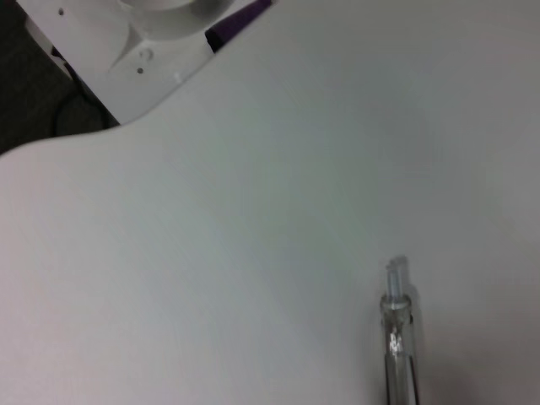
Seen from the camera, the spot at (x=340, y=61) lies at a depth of 19.9 cm.
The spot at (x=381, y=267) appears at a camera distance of 19.5 cm.
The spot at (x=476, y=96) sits 19.6 cm from the camera.
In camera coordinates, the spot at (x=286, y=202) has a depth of 19.7 cm.
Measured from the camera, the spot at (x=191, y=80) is 20.0 cm away.
